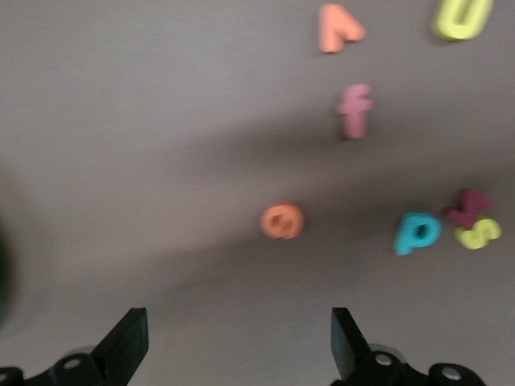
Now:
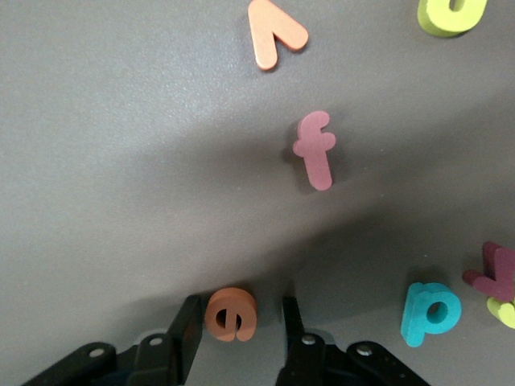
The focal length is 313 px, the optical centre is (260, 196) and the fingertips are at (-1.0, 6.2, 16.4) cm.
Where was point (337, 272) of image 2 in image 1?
[356, 199]
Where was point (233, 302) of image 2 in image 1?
[285, 210]
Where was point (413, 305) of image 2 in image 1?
[404, 225]
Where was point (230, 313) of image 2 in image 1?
[281, 218]
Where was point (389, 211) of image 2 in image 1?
[398, 158]
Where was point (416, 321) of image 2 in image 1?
[405, 237]
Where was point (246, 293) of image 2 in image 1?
[293, 206]
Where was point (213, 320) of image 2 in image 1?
[268, 221]
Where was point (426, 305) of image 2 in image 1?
[413, 226]
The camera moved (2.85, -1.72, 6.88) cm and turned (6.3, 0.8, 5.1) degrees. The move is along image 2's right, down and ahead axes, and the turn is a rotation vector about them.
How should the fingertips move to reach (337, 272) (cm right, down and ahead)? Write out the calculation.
In image 1: (356, 199)
Lens distortion: small
With the camera's turn undone = (356, 199) rotated by (-6.3, -0.8, -5.1) degrees = (353, 225)
Shift in y = 225 − 272 = -47 px
Pixels from centre = 225 − 196 = 29 px
Depth = (focal length × move down − pixels from centre × move ahead) ÷ shift = (313 × (-1.72) − 29 × 6.88) ÷ (-47) = (-538.36 − 199.52) ÷ (-47) = -737.88 ÷ (-47) = 15.7 cm
Right of the camera = (x − centre x) × depth ÷ focal length = (337 − 260) × 15.7 ÷ 313 = 3.9 cm
Down from the camera = (y − centre y) × depth ÷ focal length = (272 − 196) × 15.7 ÷ 313 = 3.8 cm
Offset = (right, down, depth) − fingertips = (3.9, 3.8, 15.7) − (-1.0, 6.2, 16.4) = (4.9, -2.4, -0.7) cm
Would the fingertips close on that exact spot? no
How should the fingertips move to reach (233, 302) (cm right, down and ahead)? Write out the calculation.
In image 1: (285, 210)
Lens distortion: small
With the camera's turn undone = (285, 210) rotated by (-6.3, -0.8, -5.1) degrees = (284, 243)
Shift in y = 243 − 302 = -59 px
Pixels from centre = 243 − 196 = 47 px
Depth = (focal length × move down − pixels from centre × move ahead) ÷ shift = (313 × (-1.72) − 47 × 6.88) ÷ (-59) = (-538.36 − 323.36) ÷ (-59) = -861.72 ÷ (-59) = 14.6 cm
Right of the camera = (x − centre x) × depth ÷ focal length = (233 − 260) × 14.6 ÷ 313 = -1.3 cm
Down from the camera = (y − centre y) × depth ÷ focal length = (302 − 196) × 14.6 ÷ 313 = 4.9 cm
Offset = (right, down, depth) − fingertips = (-1.3, 4.9, 14.6) − (-1.0, 6.2, 16.4) = (-0.3, -1.3, -1.8) cm
Would the fingertips close on that exact spot? maybe
